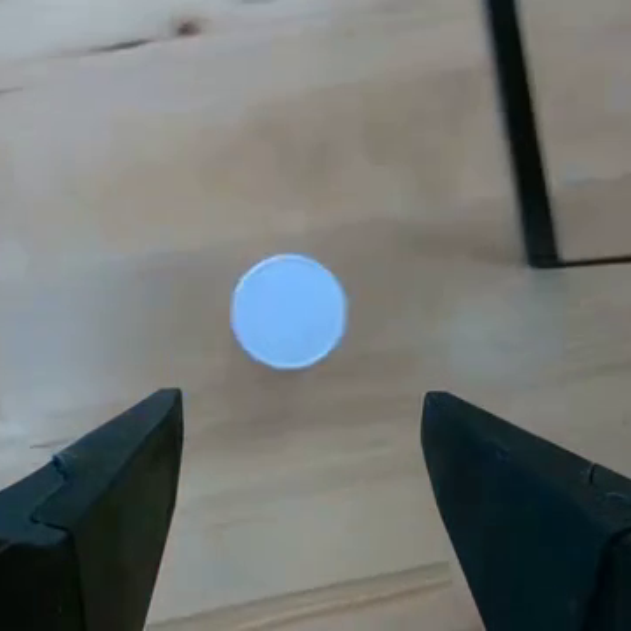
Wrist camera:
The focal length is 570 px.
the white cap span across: 2.6 cm
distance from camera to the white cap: 13.2 cm
